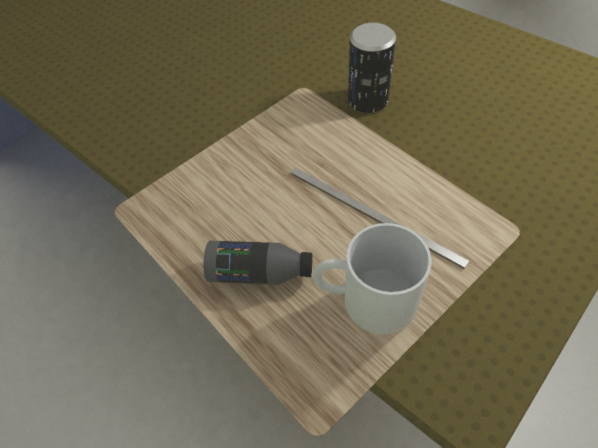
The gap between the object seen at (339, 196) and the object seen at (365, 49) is 15.3cm.
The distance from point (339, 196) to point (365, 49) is 21.0cm.
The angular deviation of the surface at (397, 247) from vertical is 0°.
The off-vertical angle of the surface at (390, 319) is 0°.
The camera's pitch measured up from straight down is 36°.
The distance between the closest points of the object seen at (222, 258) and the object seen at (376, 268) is 1.7cm.
